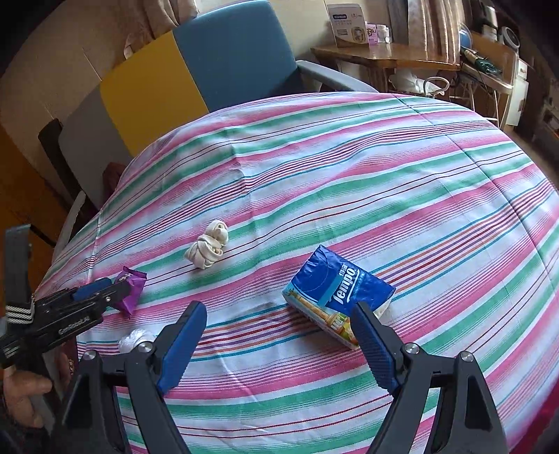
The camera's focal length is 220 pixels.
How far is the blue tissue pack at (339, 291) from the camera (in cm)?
16.4
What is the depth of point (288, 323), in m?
0.172
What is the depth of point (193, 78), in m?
0.564
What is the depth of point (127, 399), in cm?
15.7
